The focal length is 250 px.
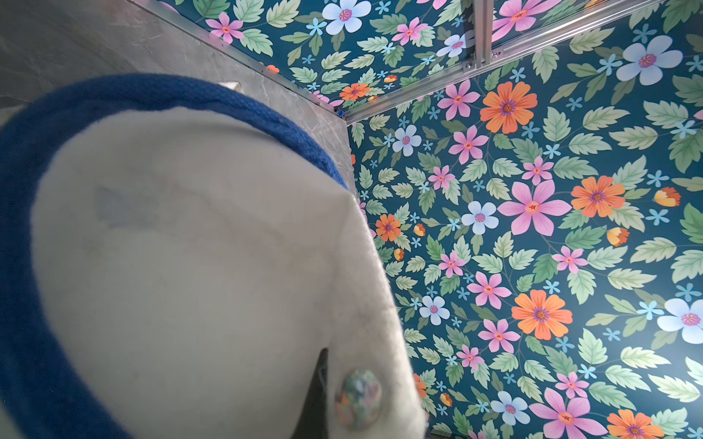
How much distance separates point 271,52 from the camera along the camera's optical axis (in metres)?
0.501

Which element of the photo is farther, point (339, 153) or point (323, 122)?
point (339, 153)

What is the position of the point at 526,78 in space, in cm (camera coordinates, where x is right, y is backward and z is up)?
(46.3, -60.7, 33.4)

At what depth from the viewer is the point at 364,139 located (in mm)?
846

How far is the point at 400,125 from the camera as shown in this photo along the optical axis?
30.61 inches

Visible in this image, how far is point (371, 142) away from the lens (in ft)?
2.736

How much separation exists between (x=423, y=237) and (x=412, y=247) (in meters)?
0.051

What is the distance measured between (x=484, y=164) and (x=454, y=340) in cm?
50.3

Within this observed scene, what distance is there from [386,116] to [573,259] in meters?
0.621

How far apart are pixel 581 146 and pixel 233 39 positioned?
0.784 m

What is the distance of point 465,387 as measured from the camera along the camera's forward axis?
2.508 ft

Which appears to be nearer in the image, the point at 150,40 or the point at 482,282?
the point at 150,40

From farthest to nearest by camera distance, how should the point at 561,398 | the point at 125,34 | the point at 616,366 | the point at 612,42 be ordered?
the point at 561,398 → the point at 616,366 → the point at 612,42 → the point at 125,34

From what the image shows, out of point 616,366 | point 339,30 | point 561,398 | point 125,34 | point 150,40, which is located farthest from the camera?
point 561,398

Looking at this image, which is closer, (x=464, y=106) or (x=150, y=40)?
(x=150, y=40)

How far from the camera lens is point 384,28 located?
497mm

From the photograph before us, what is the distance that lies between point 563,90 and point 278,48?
655 millimetres

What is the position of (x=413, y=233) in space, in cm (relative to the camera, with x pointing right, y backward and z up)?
(23.8, -79.6, -3.6)

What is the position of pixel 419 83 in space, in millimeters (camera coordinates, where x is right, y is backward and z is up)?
(232, -714, 379)

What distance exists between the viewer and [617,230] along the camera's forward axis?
0.554 meters

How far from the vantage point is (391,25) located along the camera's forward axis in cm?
49.2

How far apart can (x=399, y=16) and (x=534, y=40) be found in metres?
0.351

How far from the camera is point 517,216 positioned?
0.646 metres
